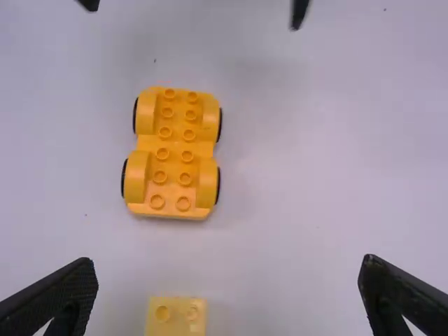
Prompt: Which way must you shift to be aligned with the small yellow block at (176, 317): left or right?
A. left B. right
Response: A

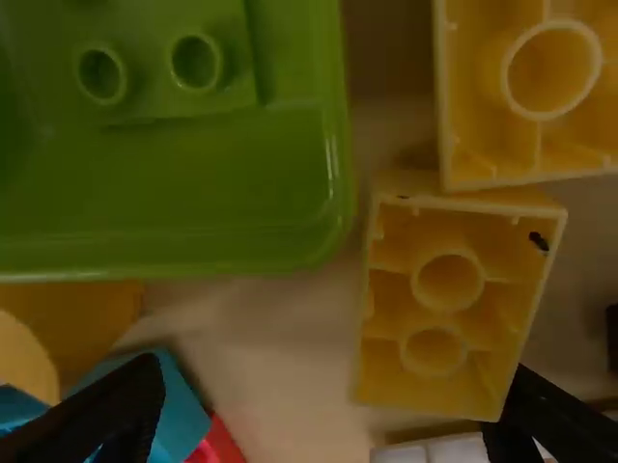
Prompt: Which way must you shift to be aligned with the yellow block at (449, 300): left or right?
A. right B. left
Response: A

